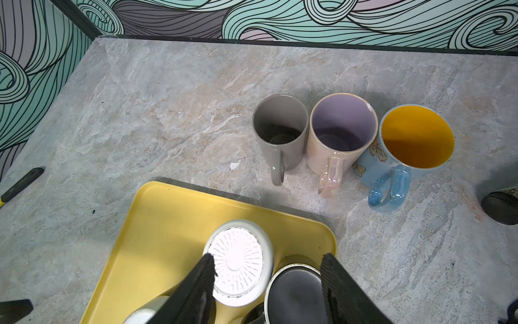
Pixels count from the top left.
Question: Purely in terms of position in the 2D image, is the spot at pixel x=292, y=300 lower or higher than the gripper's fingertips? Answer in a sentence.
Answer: The spot at pixel x=292, y=300 is lower in the 2D image.

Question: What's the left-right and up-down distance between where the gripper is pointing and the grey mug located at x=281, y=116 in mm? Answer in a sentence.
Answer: The move is 30mm right and 8mm up.

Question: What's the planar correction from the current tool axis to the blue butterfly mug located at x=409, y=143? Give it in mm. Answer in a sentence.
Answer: Go 227mm right and 20mm down.

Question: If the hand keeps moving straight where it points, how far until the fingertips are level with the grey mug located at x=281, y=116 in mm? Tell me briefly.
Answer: Around 247mm forward.

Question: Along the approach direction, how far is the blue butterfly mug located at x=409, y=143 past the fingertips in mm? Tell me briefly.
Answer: Still 202mm.

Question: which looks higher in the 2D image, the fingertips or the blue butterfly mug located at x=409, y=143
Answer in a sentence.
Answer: The blue butterfly mug located at x=409, y=143 is higher in the 2D image.

